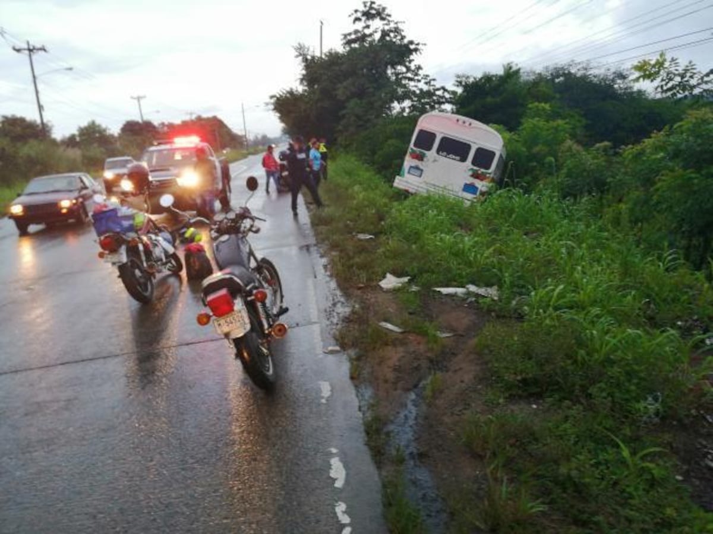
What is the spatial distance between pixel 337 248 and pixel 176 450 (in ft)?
18.6

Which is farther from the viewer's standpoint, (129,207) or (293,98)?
(293,98)

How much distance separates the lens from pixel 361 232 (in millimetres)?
9961

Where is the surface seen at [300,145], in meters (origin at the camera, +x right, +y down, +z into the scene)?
(-1.31, -2.88, 12.88)

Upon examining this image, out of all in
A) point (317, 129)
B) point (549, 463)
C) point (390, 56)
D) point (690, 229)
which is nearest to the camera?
point (549, 463)

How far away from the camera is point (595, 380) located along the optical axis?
378 centimetres

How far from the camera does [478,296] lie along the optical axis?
234 inches

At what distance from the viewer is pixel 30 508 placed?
10.5 feet

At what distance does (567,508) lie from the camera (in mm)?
2727

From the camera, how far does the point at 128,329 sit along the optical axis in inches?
243

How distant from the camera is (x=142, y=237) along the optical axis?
23.2ft

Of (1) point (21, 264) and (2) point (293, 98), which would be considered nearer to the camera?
(1) point (21, 264)

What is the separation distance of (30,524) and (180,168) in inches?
471

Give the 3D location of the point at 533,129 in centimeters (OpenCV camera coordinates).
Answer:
(527, -409, 1620)

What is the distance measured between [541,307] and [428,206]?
5.96 metres

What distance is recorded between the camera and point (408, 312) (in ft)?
18.7

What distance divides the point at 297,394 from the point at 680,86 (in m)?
6.58

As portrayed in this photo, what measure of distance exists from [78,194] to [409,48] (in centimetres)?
1882

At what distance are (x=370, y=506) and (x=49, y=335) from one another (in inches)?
190

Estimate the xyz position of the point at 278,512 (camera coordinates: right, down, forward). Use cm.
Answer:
(-43, 135, 299)

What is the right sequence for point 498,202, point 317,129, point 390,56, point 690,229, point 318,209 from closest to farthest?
point 690,229, point 498,202, point 318,209, point 390,56, point 317,129

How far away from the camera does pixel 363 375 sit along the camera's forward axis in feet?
14.8

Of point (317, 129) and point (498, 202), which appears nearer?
point (498, 202)
